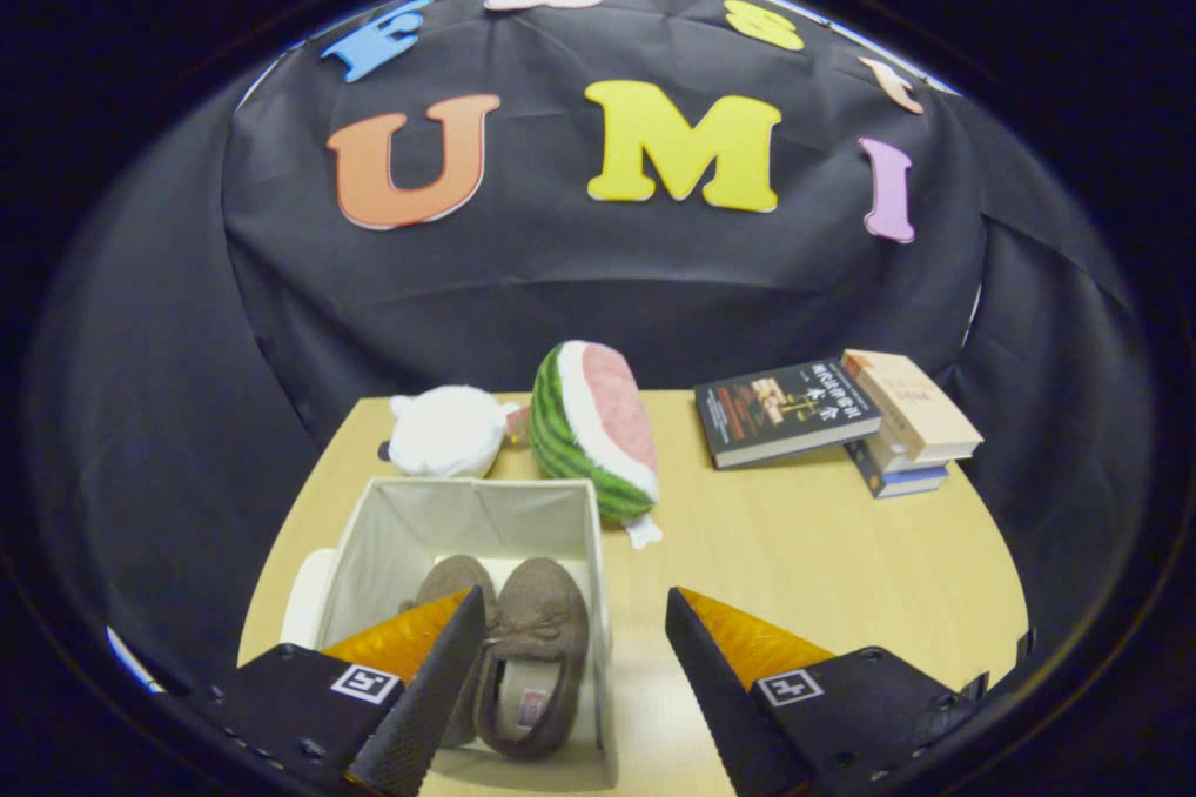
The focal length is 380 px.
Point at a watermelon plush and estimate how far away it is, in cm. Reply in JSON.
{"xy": [590, 427], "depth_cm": 39.5}
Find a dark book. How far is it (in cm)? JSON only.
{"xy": [778, 413], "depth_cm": 50.1}
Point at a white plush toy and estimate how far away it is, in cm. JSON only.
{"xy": [449, 421], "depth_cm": 43.3}
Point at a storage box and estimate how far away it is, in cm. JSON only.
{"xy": [423, 521], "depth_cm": 31.2}
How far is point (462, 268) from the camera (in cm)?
60.2
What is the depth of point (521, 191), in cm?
52.0
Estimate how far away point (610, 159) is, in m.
0.486
